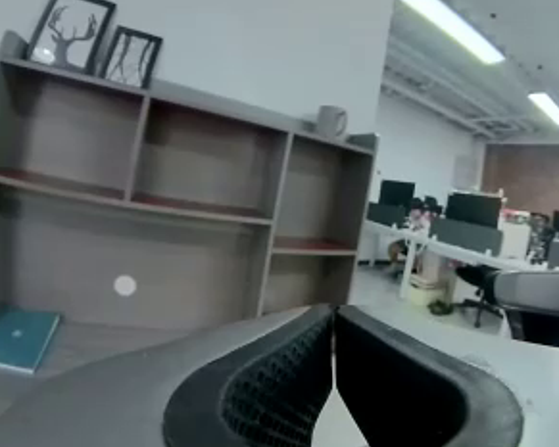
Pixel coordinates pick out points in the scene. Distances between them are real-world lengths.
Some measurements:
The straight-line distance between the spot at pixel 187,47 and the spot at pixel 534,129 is 556.2 cm.
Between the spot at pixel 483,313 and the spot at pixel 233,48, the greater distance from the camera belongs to the spot at pixel 483,313.
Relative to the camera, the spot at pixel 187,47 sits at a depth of 61.4 cm.
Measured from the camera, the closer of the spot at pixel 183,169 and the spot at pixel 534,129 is the spot at pixel 183,169.
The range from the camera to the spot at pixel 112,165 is 62.0 cm.
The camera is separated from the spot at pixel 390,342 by 8.6 cm.
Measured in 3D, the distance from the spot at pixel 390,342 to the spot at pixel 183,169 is 67.4 cm.
